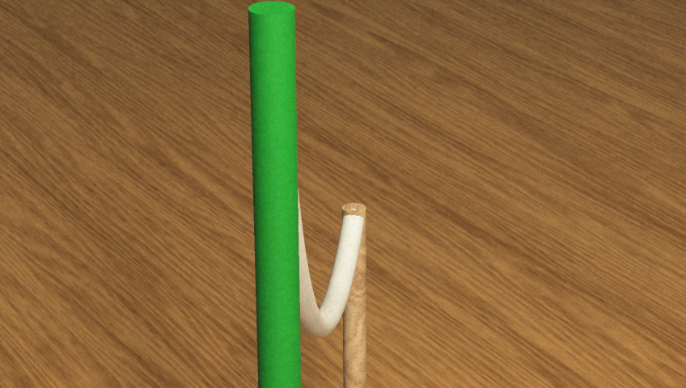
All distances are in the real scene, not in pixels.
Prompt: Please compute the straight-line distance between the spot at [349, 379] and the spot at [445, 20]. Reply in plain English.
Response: Straight-line distance, the spot at [349, 379] to the spot at [445, 20]: 3.0 feet.

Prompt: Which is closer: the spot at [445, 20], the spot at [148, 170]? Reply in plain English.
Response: Of the spot at [445, 20] and the spot at [148, 170], the camera is closer to the spot at [148, 170].

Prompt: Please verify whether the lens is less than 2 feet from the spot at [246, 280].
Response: nope

